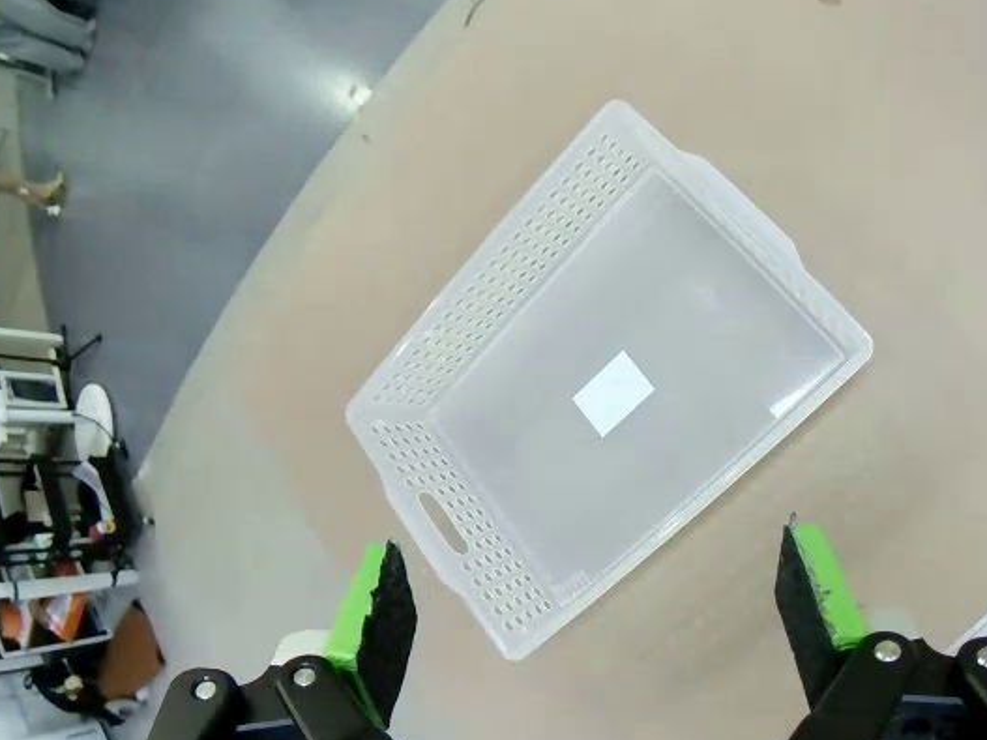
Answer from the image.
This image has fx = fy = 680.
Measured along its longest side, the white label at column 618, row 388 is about 5.0 centimetres.
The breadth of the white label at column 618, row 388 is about 3.5 centimetres.
